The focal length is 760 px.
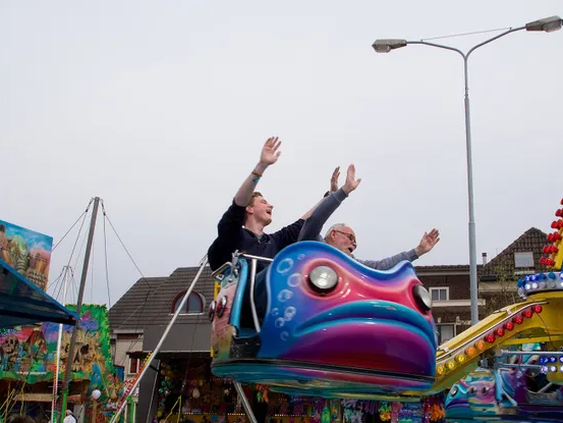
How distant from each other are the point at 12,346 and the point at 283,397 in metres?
8.83

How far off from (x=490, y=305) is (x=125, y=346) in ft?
49.1

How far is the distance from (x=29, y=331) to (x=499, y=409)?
19.0m

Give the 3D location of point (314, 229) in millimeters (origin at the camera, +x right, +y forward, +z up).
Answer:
(220, 5127, -124)

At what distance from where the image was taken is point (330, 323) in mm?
4331

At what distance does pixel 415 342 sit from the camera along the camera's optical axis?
4470 millimetres

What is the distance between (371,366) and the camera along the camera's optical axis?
4.35 metres

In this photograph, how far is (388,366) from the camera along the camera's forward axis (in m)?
4.38

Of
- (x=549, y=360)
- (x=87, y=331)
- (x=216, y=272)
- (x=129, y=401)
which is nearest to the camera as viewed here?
(x=216, y=272)

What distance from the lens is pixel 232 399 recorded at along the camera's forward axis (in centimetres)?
2651

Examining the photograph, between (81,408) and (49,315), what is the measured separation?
60.2ft

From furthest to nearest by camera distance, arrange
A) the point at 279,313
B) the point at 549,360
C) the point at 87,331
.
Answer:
1. the point at 87,331
2. the point at 549,360
3. the point at 279,313

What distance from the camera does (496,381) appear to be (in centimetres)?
1018

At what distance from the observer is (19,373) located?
79.3 feet

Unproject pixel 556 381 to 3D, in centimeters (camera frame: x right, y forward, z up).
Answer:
(311, 844, -193)

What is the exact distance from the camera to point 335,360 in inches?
169

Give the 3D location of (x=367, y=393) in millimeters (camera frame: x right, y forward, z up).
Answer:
(599, 5298, -1278)

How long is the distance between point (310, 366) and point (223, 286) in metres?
0.91

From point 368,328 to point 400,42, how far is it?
11.4 meters

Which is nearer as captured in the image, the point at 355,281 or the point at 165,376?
the point at 355,281

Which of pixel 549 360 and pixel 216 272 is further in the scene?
pixel 549 360

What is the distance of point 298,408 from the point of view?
24.9 m

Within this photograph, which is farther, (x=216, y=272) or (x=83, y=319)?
(x=83, y=319)
